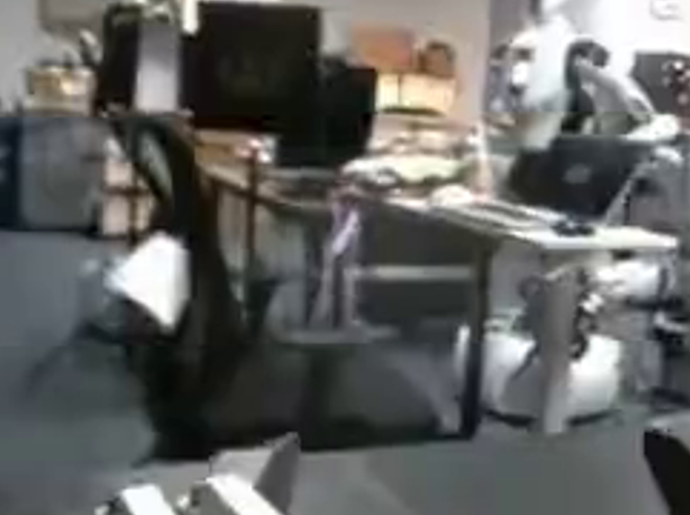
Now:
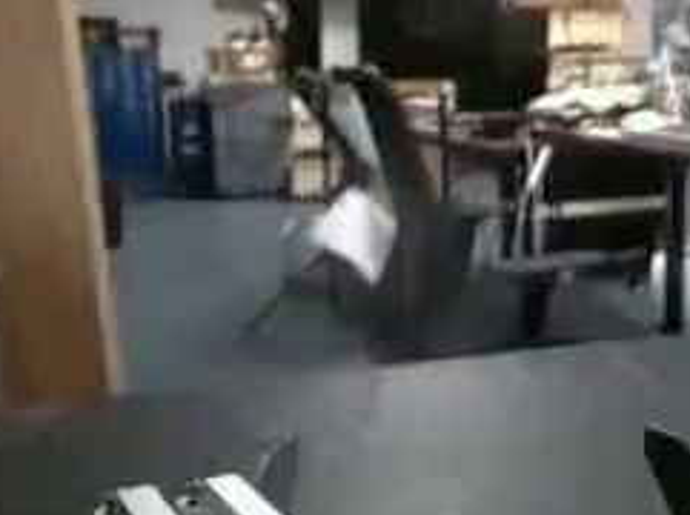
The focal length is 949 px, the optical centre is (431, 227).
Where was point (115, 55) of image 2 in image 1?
out of view
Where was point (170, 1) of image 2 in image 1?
out of view
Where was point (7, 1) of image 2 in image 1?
out of view
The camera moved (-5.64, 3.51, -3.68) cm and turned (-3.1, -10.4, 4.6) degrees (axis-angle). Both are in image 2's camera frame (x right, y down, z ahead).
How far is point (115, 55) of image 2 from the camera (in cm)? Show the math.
Same point in image 1: out of view, so can't triangulate
Depth ≈ 679.7 cm
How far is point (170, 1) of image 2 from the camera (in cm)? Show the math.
Same point in image 1: out of view, so can't triangulate
Depth ≈ 683.2 cm
